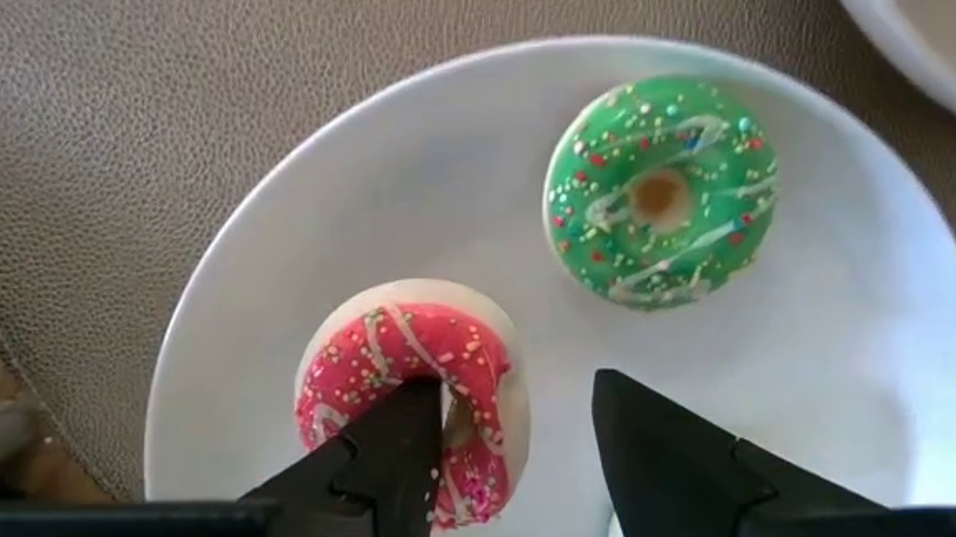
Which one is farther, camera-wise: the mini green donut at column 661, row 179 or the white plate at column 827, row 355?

The white plate is the more distant one.

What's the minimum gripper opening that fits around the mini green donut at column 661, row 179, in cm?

The mini green donut at column 661, row 179: about 4.8 cm.

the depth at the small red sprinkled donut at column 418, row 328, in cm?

That's 9.5 cm.

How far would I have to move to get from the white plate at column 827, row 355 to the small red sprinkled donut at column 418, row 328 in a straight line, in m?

About 0.114 m.

